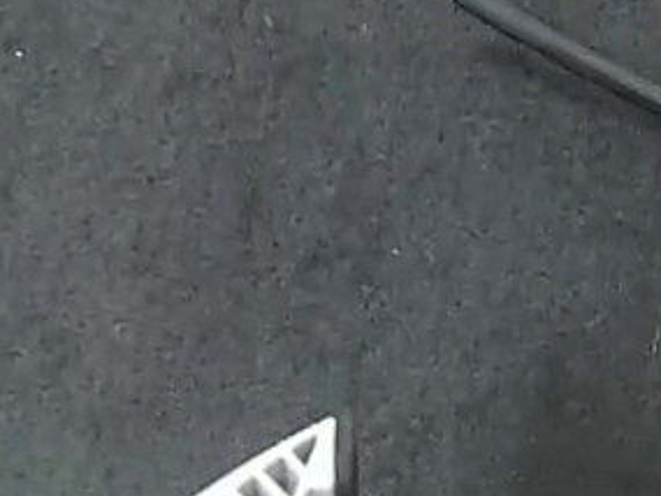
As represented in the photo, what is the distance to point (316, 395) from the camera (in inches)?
6.83

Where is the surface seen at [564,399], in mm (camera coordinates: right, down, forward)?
(38, 25, 169)

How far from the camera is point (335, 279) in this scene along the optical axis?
0.178 meters

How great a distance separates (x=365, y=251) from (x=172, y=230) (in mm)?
33

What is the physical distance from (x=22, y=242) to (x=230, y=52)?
0.049 m

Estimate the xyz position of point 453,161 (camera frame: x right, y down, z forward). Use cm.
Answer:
(2.1, -1.5, 18.1)

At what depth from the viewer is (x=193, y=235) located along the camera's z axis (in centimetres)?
18.2

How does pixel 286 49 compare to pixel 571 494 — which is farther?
pixel 286 49

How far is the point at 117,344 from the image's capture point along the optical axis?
0.179m

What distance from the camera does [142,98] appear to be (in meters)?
0.190

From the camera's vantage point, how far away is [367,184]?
0.596ft

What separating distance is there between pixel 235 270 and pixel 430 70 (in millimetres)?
49

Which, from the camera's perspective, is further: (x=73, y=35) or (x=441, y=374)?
(x=73, y=35)

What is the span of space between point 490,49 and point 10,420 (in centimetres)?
10.3

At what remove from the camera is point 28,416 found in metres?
0.178

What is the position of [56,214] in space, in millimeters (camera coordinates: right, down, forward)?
(-47, -6, 186)

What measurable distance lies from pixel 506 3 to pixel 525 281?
5.0cm

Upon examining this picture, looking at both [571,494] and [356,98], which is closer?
[571,494]

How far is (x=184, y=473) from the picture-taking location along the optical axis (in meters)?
0.173

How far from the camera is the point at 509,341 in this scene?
17.2 cm

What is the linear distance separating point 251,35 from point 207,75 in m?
0.011
